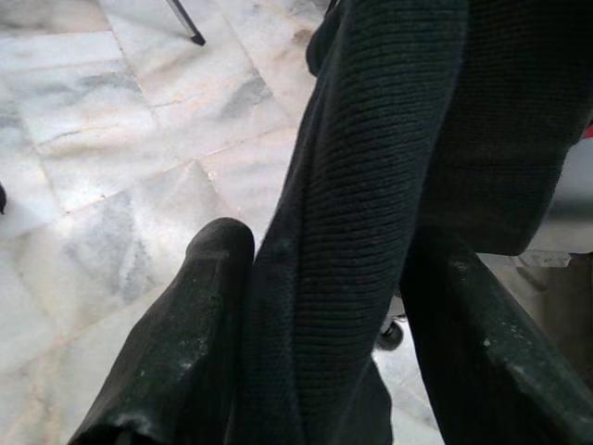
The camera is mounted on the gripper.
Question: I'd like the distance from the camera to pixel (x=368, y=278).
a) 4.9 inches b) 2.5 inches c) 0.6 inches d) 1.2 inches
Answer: b)

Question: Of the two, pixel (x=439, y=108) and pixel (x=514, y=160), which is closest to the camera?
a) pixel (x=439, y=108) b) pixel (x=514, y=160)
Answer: a)

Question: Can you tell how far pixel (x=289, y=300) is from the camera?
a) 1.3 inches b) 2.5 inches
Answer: b)

